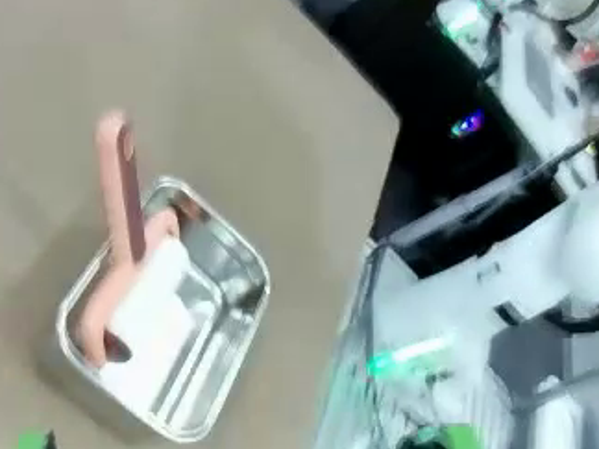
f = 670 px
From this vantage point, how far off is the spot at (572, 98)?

95.3 inches.

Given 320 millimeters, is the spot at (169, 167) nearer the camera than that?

No.

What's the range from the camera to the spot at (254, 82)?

29.4 inches.

